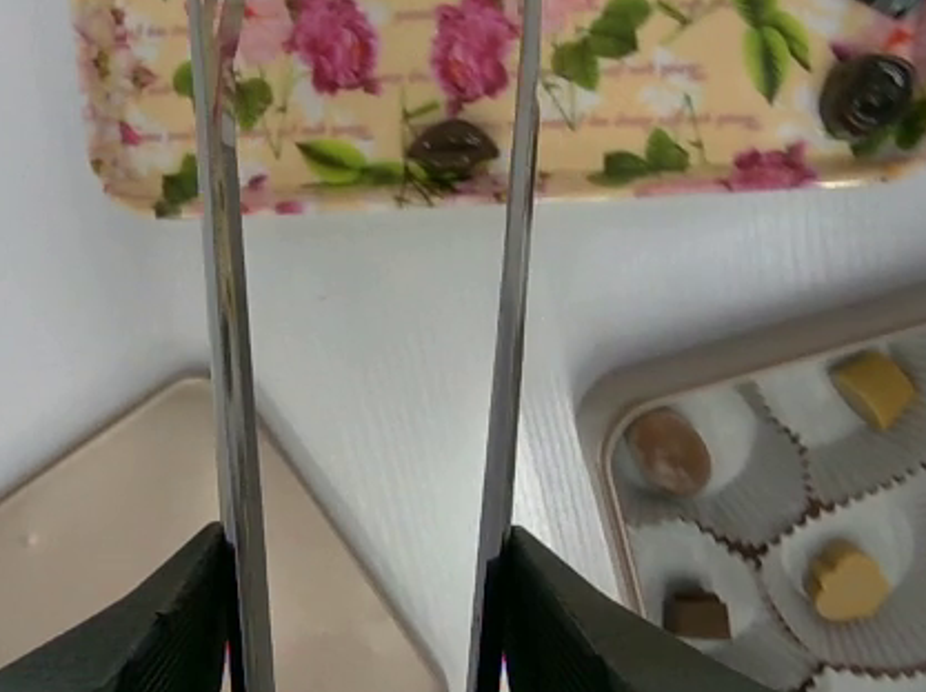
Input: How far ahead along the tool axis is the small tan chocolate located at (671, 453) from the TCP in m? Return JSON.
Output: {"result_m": 0.114}
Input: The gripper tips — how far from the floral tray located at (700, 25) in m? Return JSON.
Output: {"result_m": 0.243}
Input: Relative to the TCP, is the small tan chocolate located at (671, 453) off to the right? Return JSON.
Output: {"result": true}
